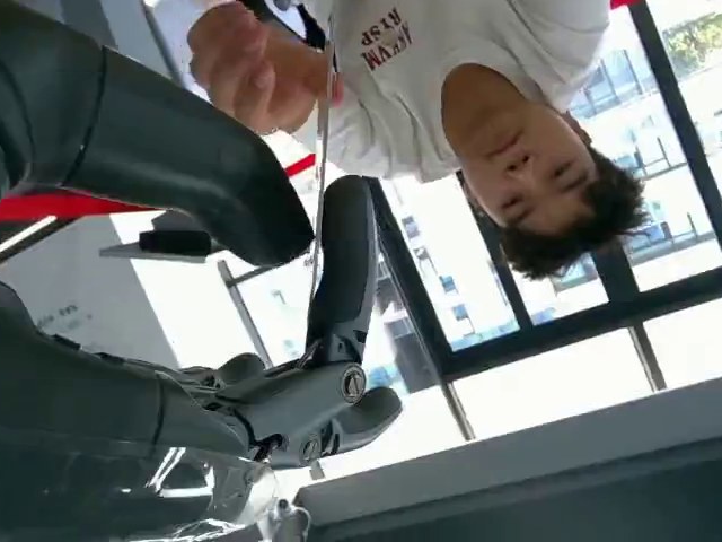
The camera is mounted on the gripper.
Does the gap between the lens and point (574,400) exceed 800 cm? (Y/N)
N.
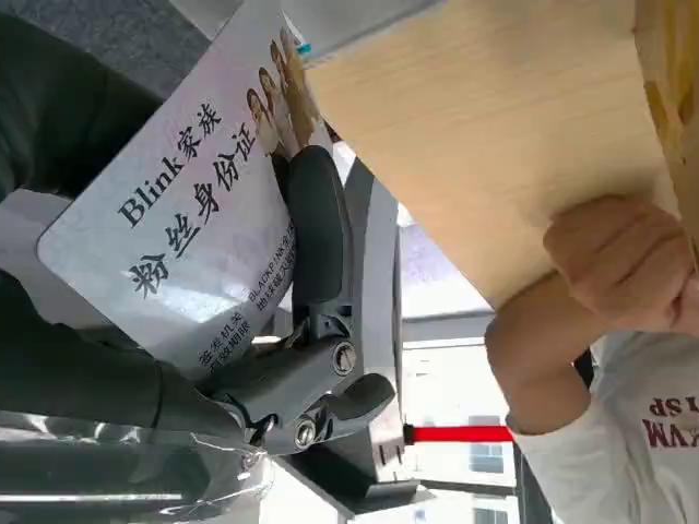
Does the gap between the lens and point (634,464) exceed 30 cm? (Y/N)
Y.
